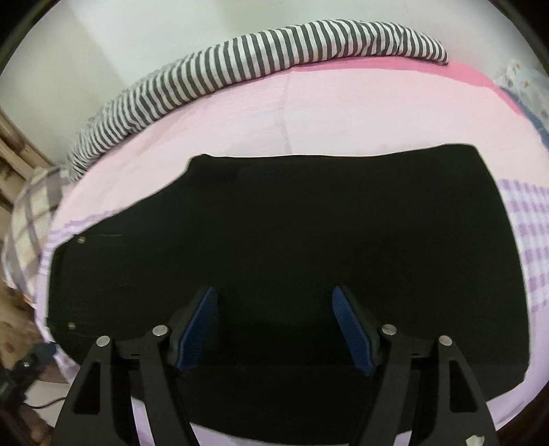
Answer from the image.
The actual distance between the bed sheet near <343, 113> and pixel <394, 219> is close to 14.6 cm.
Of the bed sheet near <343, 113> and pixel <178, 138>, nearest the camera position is the bed sheet near <343, 113>.
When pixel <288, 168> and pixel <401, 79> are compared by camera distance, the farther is pixel <401, 79>.
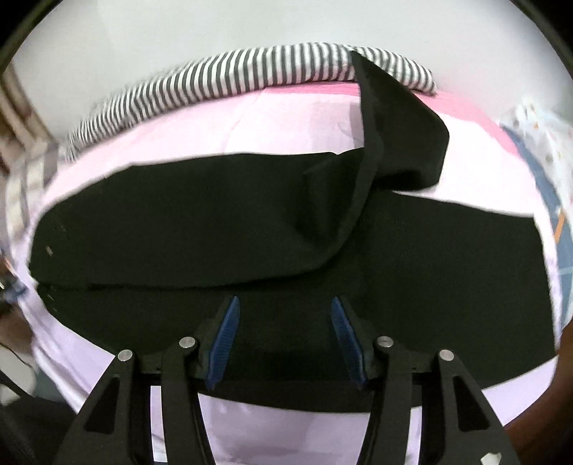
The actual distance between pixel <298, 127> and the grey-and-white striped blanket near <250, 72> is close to 18.0 cm.
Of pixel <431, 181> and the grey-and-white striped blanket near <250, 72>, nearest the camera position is pixel <431, 181>.
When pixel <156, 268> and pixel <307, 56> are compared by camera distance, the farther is pixel <307, 56>.
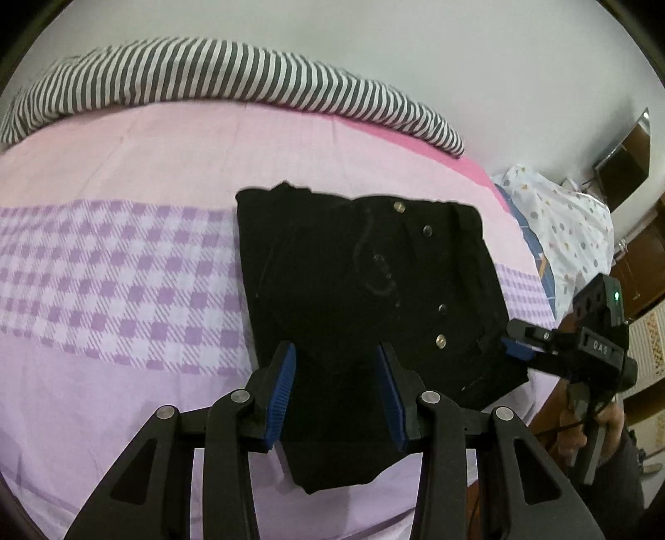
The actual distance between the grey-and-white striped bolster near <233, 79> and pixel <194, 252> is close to 27.6 cm.
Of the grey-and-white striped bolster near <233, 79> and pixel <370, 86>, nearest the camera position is the grey-and-white striped bolster near <233, 79>.
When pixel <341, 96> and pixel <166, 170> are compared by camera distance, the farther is pixel <341, 96>.
